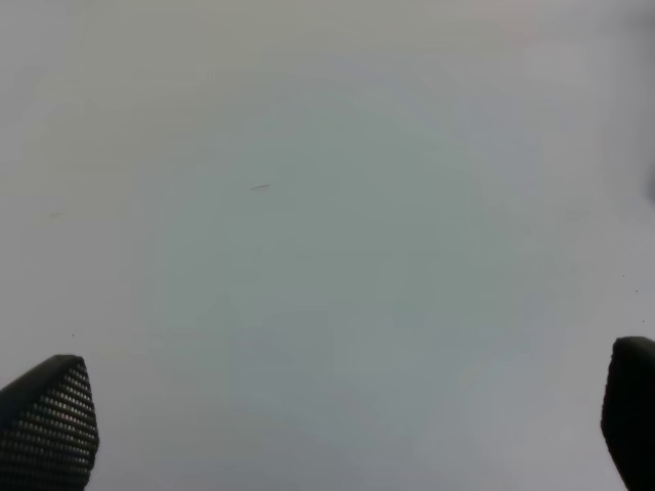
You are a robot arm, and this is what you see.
Say whether the spot at (538, 236) is located less than 1000 mm from the camera that shot this. Return a boolean. Answer: True
Tell me the distance from the viewpoint to the spot at (552, 186). Answer: I'd estimate 451 mm.
Please tell me the depth of the spot at (116, 389) as seen from the camera. Answer: It's 369 mm away.
Who's farther from the camera here, the spot at (369, 338) or the spot at (8, 109)? Answer: The spot at (8, 109), I'd say.
What's the range from the camera to the spot at (462, 203)? Answer: About 443 mm.
